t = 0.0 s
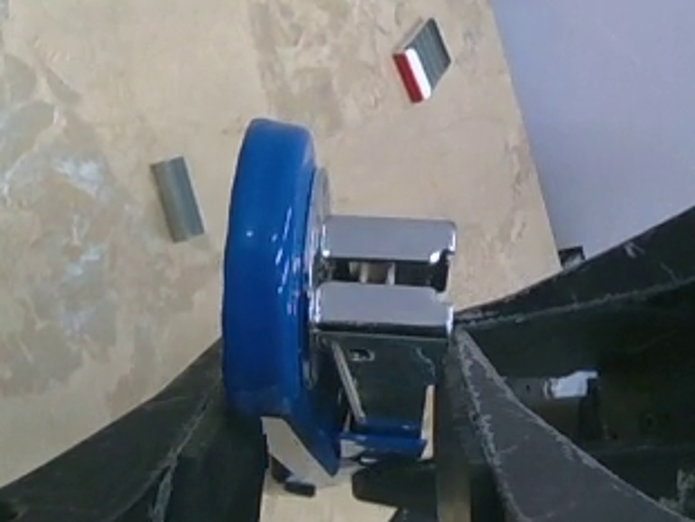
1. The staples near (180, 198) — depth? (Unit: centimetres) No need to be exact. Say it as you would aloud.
Thirty-nine centimetres
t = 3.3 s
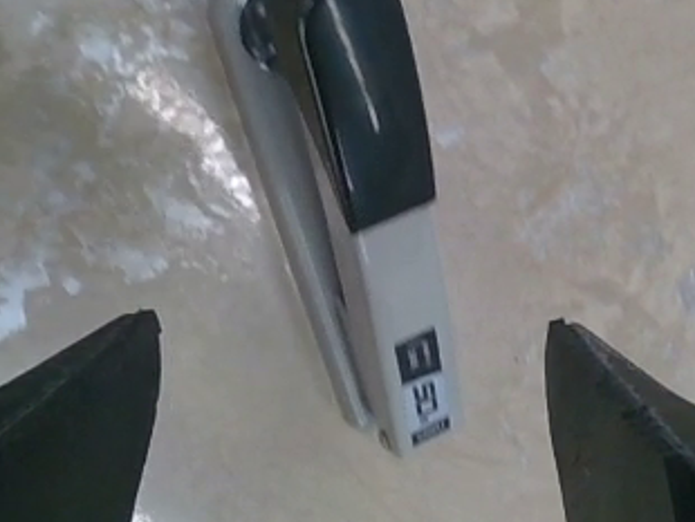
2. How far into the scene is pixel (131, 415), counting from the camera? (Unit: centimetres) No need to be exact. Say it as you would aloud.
Fourteen centimetres
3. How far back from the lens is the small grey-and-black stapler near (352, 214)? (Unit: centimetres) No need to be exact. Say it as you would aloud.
Twenty-two centimetres
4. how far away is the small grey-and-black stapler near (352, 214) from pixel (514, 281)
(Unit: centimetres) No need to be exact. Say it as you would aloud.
Eleven centimetres
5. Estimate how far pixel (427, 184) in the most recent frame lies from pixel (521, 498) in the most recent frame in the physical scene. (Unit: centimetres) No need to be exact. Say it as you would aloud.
Sixteen centimetres
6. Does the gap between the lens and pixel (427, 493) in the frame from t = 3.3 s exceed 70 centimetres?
No
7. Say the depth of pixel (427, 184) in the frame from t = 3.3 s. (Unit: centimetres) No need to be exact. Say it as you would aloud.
Twenty-two centimetres
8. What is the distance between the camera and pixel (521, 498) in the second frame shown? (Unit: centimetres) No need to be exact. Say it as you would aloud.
Thirty-three centimetres
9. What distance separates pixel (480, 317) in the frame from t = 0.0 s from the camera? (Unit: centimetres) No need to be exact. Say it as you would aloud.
Twenty-one centimetres
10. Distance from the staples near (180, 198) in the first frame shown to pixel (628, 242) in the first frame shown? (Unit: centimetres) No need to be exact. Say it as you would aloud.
Twenty-three centimetres
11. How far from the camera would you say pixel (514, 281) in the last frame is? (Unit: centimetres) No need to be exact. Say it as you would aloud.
Thirty centimetres
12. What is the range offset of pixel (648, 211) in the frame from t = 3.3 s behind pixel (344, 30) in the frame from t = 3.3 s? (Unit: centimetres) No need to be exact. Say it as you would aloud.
Thirteen centimetres
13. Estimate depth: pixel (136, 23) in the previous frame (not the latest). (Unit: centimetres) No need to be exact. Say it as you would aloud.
Thirty-eight centimetres
